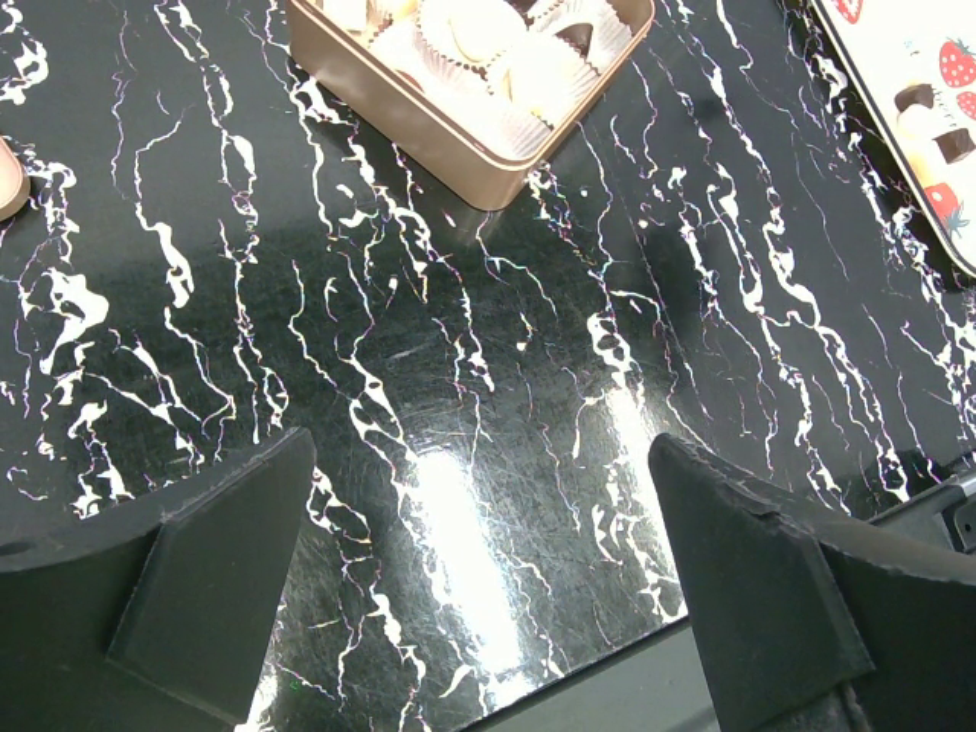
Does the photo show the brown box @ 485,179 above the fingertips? yes
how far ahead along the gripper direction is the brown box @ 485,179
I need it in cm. 24.4
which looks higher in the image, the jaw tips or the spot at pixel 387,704 the jaw tips
